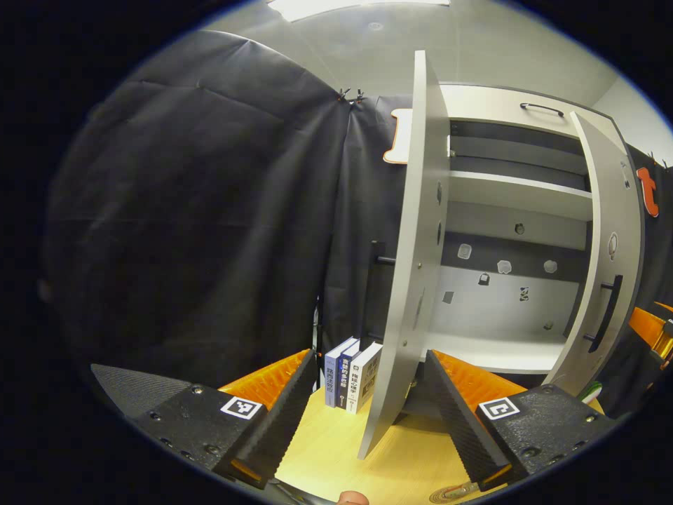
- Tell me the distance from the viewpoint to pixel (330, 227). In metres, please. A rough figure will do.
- About 0.84 metres.
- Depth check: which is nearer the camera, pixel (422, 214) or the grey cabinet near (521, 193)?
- Closer: pixel (422, 214)
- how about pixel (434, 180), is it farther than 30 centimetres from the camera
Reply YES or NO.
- NO
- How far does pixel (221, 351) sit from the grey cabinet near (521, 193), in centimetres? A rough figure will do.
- About 89 centimetres, straight-line.
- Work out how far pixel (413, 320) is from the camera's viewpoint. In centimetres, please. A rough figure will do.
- About 23 centimetres from the camera.
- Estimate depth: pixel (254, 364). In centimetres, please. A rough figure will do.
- I'd say 59 centimetres.
